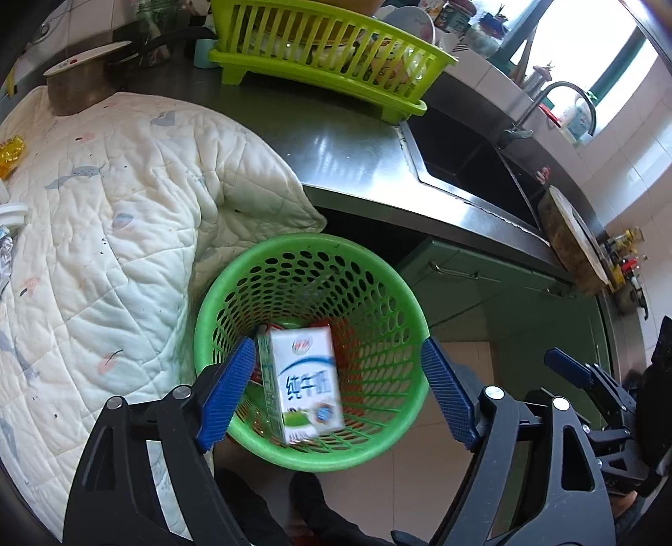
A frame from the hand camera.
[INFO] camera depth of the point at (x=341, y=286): 15.1 inches.
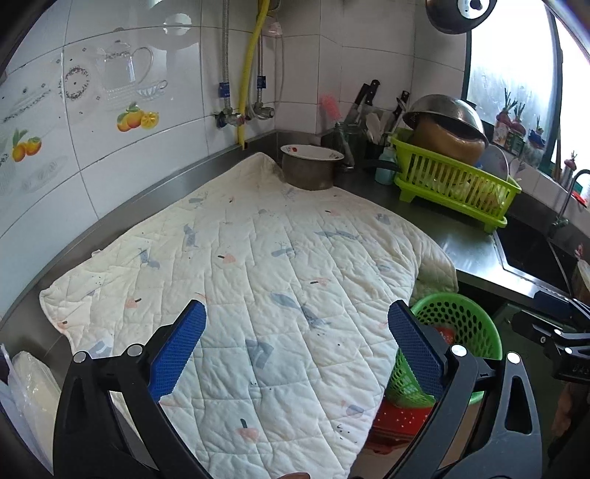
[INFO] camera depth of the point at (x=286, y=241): 17.9 inches.
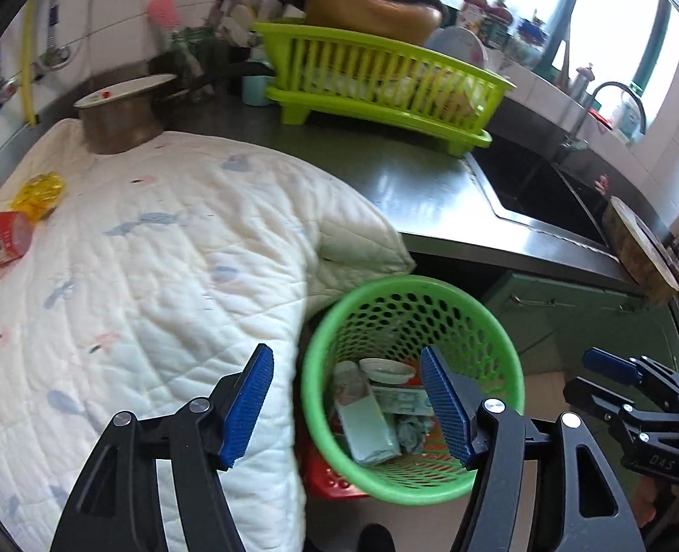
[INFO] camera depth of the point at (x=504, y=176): 28.5 inches.
